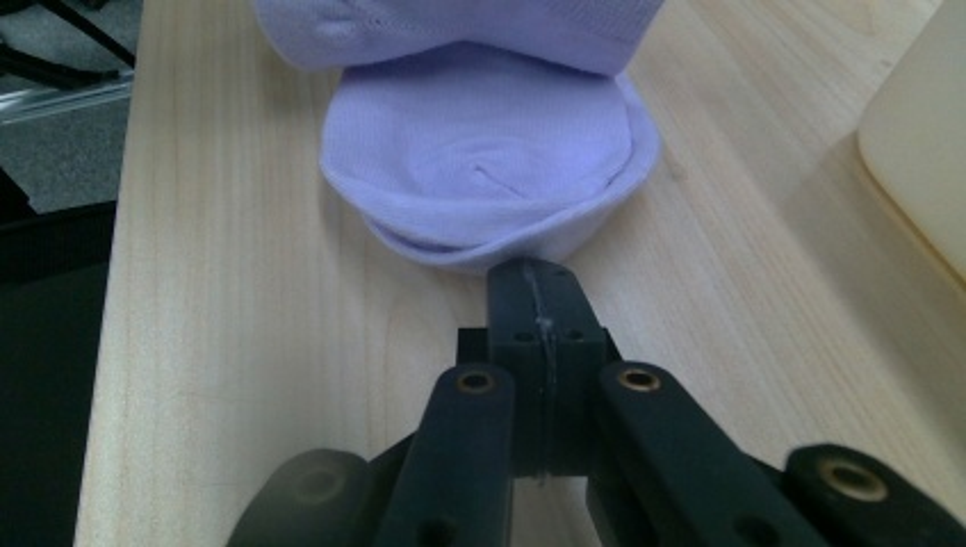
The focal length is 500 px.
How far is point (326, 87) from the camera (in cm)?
16.0
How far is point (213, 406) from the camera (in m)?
0.11
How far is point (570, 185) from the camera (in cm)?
10.1
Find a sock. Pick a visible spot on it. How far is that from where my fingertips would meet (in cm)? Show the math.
Where the fingertips would meet: pixel (521, 302), depth ≈ 11.2 cm
Sock: pixel (490, 172), depth ≈ 10.9 cm
Forward = object depth - fingertip depth = 10.9 - 11.2 = -0.3 cm
Right of the fingertips ≈ -0.7 cm
Down from the fingertips ≈ -2.9 cm
Straight-line distance = √(forward² + right² + down²) = √((-0.3)² + (-0.7)² + (-2.9)²) = 3.0 cm
